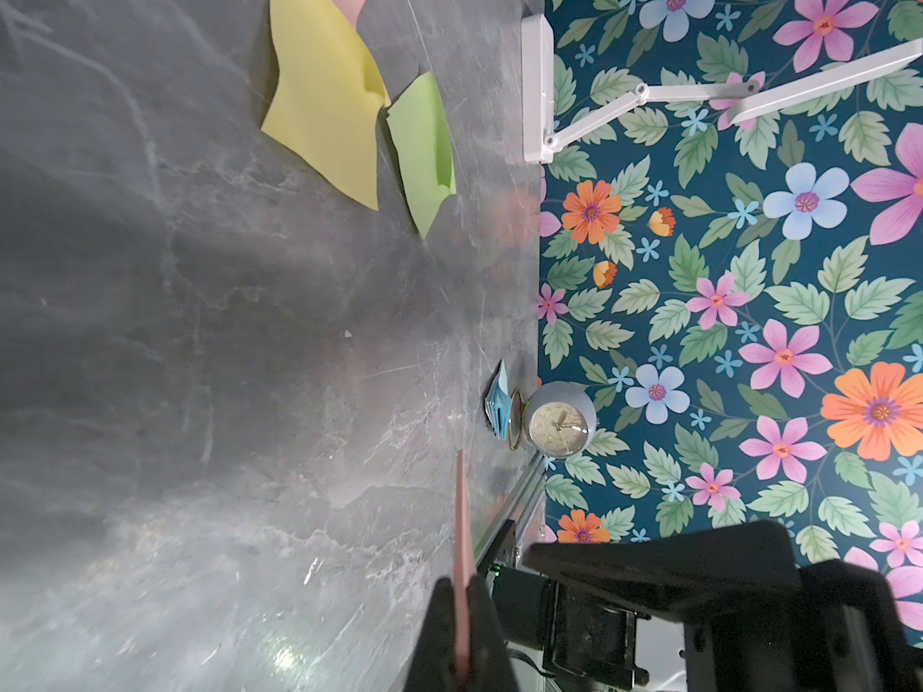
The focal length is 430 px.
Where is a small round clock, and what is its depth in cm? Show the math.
Position in the image: (558, 410)
Edges: (533, 393), (585, 445)
Span in the image = √((585 − 533)² + (445 − 393)²) = 74 px
True span ≈ 8.5 cm
Distance = focal length × true span ÷ span in the image = 430 × 8.5 ÷ 74 = 49.4 cm
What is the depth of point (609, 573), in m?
0.148
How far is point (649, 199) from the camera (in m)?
0.618
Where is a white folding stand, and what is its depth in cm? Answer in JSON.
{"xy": [545, 141], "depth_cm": 51.1}
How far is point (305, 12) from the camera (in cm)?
18.3
